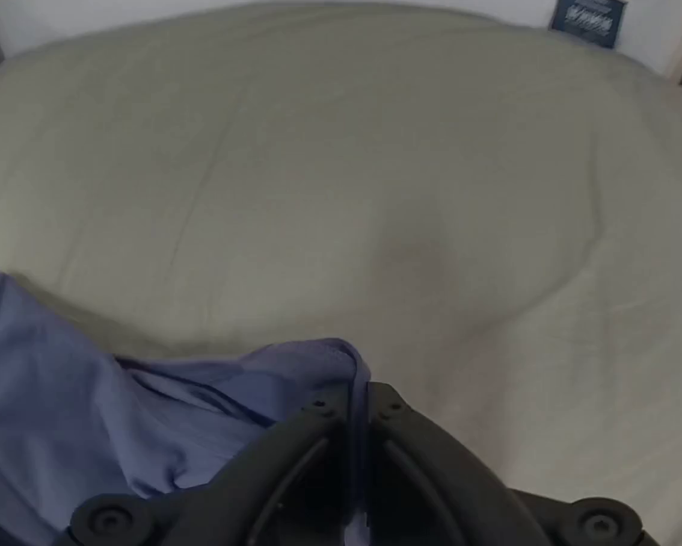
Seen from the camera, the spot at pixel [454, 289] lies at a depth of 215 mm.
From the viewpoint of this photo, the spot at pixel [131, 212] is 256 mm away.
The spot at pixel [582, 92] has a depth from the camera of 341 mm.
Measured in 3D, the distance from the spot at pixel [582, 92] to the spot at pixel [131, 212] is 550 mm.
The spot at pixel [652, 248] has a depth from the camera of 216 mm.
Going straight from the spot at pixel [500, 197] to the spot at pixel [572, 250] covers 72 mm.
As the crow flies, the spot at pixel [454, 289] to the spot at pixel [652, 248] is 200 mm.
